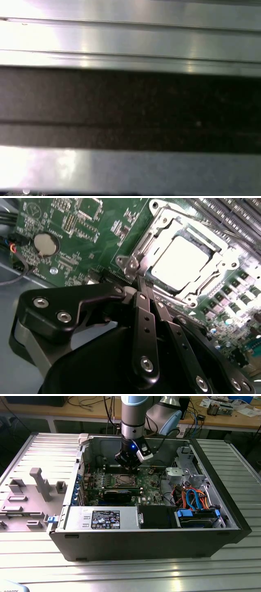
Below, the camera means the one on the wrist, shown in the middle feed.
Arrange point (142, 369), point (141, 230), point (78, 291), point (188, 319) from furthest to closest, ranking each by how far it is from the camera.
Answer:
point (188, 319) > point (141, 230) > point (78, 291) > point (142, 369)

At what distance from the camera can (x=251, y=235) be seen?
13.8 centimetres

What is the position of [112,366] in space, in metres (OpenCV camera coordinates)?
(-0.007, 0.029, 0.066)

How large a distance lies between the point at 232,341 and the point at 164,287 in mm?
127

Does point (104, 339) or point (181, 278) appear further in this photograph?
point (181, 278)

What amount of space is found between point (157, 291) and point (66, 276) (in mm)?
97

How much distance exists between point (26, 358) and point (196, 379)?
80 mm

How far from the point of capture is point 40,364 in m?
0.066

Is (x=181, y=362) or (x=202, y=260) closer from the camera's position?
(x=181, y=362)

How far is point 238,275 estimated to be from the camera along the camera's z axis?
0.160m

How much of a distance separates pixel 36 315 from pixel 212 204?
0.476 ft

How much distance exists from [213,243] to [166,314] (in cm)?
8.2

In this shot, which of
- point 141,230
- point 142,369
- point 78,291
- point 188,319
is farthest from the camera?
point 188,319

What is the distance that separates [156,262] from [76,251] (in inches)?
2.99

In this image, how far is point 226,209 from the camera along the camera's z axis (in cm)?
12.8

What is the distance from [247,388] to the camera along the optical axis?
0.253 feet

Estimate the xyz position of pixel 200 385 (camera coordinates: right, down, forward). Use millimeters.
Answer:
(27, 35, 63)

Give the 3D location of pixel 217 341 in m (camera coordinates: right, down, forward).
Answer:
(0.114, 0.060, 0.209)

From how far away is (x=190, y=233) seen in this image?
137mm

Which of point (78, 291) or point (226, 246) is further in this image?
point (226, 246)

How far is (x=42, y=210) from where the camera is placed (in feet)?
0.448

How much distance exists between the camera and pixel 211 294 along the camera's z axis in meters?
0.172

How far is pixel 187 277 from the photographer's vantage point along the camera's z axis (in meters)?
0.156
